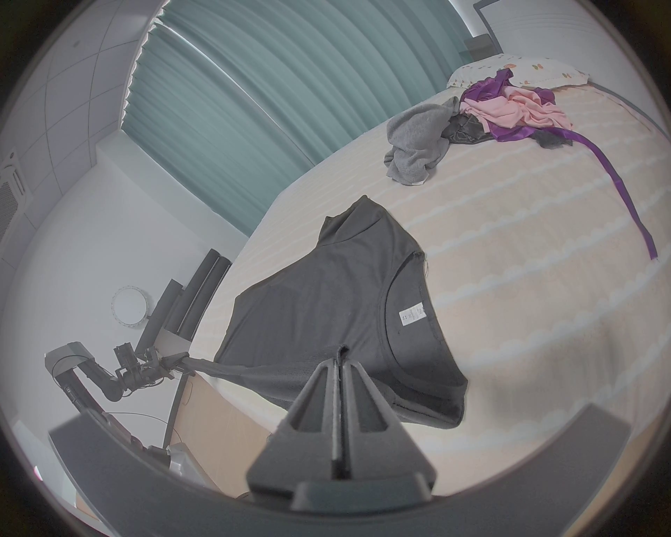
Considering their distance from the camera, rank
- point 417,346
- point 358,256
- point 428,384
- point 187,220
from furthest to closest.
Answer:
point 187,220
point 358,256
point 417,346
point 428,384

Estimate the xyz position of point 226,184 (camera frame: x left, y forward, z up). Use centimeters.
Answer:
(133.3, 191.6, 103.9)

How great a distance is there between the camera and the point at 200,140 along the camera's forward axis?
1.44 metres

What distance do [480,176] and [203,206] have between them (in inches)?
118.29

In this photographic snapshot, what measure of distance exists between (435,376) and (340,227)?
336 mm

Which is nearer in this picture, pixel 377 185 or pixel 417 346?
pixel 417 346

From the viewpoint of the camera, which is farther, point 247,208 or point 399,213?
point 247,208

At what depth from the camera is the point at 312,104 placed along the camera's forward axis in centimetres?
112.6

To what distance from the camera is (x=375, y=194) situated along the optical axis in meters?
0.43

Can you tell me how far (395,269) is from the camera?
0.845ft

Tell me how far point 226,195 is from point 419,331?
2.62 m

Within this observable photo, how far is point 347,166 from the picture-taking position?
72.9cm

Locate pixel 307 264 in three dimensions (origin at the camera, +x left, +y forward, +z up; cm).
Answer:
(6.4, 42.6, 1.0)

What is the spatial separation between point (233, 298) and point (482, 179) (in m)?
0.85

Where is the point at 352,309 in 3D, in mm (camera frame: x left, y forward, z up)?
(-27, 269, -62)

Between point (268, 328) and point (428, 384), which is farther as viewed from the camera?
point (268, 328)

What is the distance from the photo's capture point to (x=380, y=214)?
0.34 meters

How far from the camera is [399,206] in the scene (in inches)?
13.46

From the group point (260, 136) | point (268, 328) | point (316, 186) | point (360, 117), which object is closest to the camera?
point (268, 328)

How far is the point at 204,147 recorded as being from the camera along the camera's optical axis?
150.7 cm

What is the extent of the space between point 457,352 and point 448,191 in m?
0.27

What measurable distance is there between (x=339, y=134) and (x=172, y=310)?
2.53 meters

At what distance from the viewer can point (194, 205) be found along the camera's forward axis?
6.543 ft
